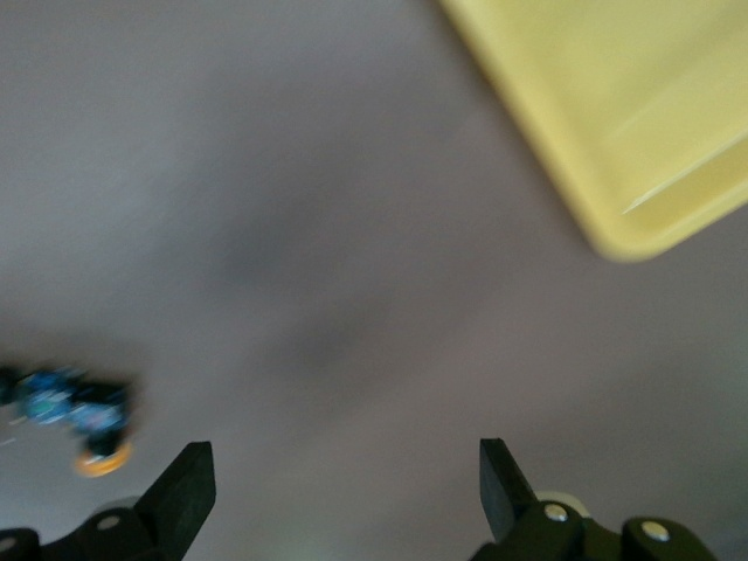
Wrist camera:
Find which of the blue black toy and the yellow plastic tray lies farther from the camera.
blue black toy
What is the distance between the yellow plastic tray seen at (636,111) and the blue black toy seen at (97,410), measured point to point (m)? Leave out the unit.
0.450
